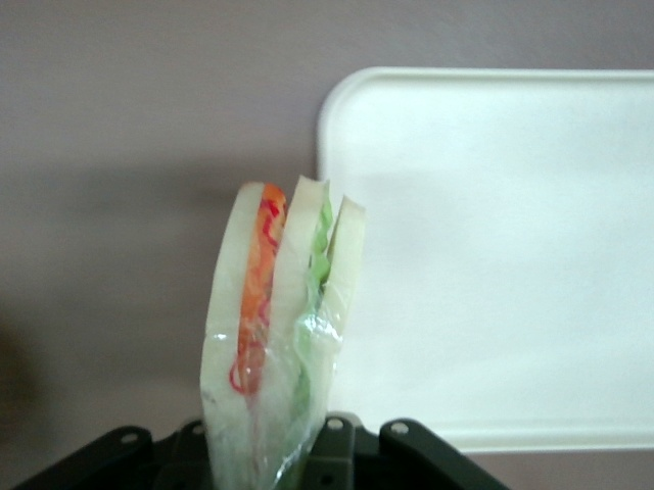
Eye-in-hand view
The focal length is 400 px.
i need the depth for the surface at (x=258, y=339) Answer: about 11.7 centimetres
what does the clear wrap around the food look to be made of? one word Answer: plastic
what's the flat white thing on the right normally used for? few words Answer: holding or carrying items
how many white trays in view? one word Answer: one
